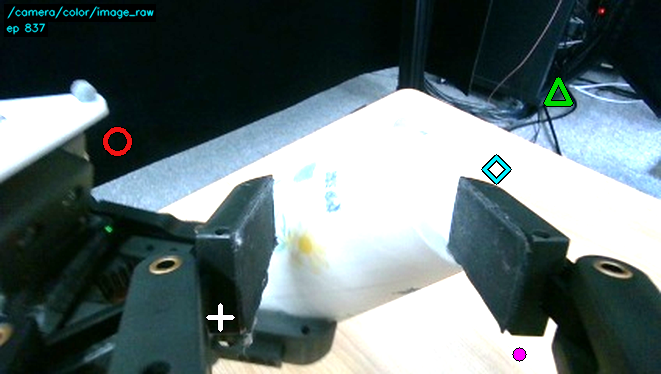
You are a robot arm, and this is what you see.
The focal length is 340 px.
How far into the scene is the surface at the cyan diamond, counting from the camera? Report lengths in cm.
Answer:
41.8 centimetres
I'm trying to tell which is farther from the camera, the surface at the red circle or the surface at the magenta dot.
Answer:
the surface at the red circle
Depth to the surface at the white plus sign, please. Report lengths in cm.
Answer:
7.3 centimetres
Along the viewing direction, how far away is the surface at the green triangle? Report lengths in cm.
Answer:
148.9 centimetres
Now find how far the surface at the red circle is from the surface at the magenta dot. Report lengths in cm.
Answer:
122.4 centimetres
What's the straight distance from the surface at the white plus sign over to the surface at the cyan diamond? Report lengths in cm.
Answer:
41.7 centimetres
